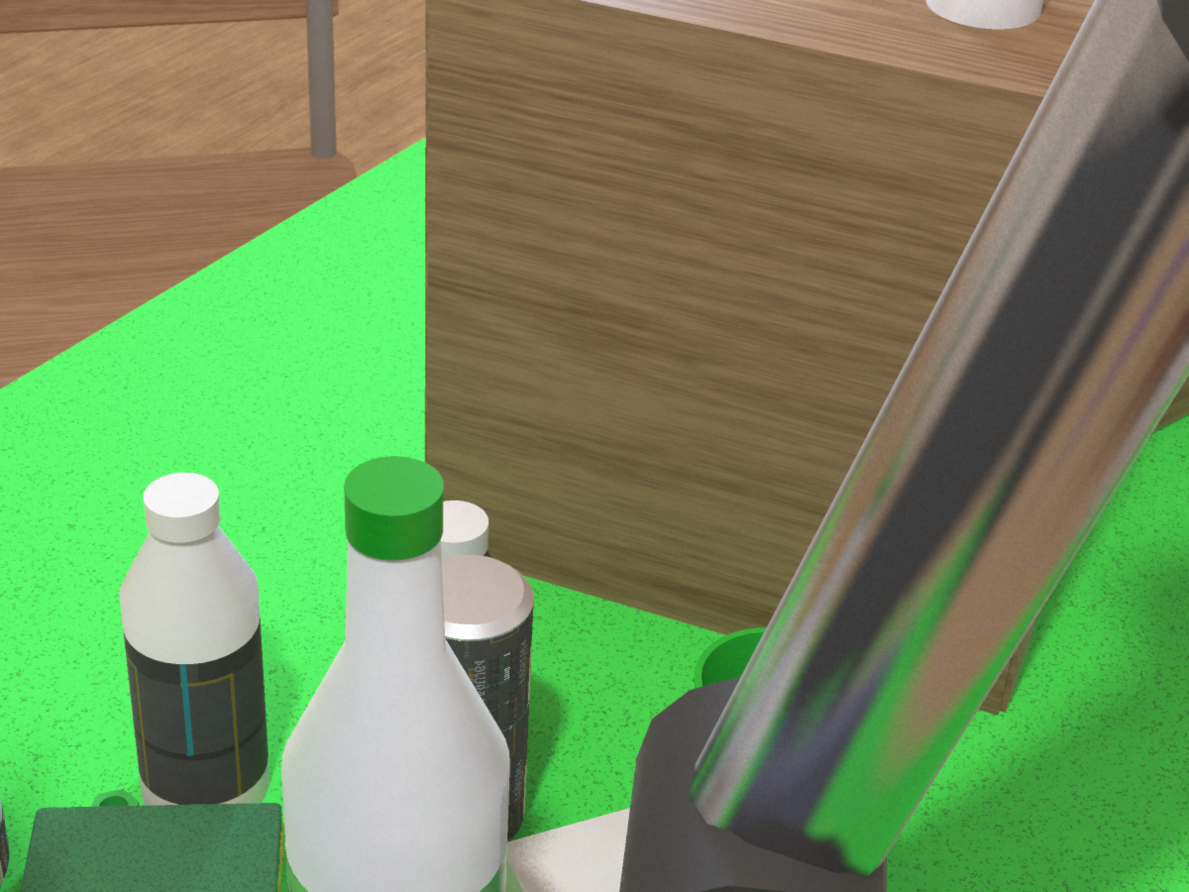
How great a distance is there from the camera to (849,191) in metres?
0.87

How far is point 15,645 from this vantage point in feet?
3.27

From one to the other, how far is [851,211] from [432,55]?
0.20m

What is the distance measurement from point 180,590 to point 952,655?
37.1 cm

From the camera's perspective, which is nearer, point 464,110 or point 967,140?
point 967,140

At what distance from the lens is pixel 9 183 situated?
84.82 inches

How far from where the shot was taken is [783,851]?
63.2 centimetres

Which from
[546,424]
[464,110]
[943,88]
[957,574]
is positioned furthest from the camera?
[546,424]

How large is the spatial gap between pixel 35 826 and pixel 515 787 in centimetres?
20.4

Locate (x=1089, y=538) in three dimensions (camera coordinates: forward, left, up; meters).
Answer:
(1.108, -0.268, -0.050)

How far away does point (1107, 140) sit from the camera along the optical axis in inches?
19.41

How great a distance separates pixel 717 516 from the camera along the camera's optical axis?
3.246 feet

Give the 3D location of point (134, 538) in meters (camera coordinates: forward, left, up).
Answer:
(1.067, 0.240, -0.048)

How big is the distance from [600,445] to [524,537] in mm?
80

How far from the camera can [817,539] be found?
60.6 centimetres

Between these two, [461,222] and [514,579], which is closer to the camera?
[514,579]

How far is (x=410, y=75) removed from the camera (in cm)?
345.8
